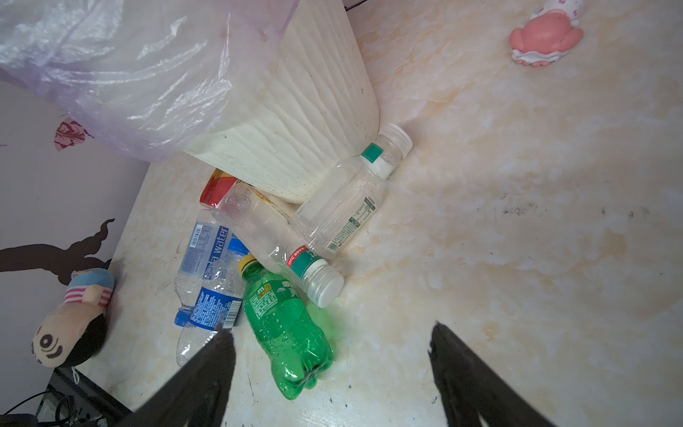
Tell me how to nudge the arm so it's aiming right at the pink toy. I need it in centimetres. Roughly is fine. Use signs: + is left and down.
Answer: (-21, -12)
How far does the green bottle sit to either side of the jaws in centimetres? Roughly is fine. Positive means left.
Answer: 4
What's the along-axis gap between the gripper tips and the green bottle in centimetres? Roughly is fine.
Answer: 10
